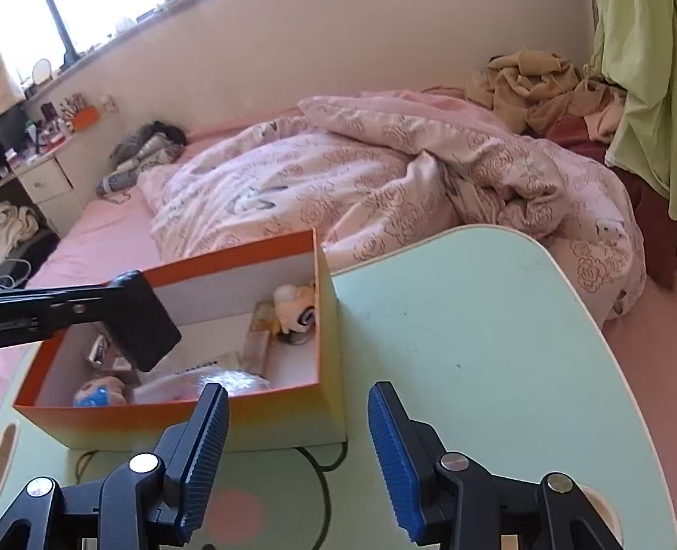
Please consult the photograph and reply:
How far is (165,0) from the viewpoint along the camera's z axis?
39.90 inches

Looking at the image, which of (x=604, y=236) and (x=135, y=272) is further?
(x=604, y=236)

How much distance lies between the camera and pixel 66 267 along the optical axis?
0.933 m

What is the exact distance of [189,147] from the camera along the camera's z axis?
1328 mm

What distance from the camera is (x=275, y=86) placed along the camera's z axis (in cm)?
117.3

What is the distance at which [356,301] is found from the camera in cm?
28.5

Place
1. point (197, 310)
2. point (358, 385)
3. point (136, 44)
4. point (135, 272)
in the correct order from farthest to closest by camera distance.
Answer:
point (136, 44)
point (197, 310)
point (358, 385)
point (135, 272)

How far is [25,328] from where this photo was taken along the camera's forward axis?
0.108 meters

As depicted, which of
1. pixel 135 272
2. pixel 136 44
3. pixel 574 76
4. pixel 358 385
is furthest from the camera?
pixel 136 44

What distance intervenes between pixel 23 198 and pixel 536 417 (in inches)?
85.54

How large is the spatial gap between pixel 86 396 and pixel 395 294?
255 millimetres

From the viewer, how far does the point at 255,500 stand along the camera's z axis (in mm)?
181

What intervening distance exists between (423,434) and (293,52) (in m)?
1.275

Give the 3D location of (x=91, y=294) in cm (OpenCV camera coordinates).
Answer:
(-13.0, 0.9, 16.3)

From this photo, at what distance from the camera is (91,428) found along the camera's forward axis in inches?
7.40

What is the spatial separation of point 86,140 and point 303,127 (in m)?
1.078

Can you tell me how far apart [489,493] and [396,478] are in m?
0.024

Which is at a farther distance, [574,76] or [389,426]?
[574,76]

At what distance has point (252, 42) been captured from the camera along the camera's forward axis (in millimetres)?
1063

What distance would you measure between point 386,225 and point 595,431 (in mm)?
249

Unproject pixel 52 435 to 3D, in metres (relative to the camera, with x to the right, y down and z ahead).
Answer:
(-0.225, 0.126, 0.204)

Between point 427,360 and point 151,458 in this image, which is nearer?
point 151,458

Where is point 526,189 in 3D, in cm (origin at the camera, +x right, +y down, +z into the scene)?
(20.0, -9.2, 34.6)
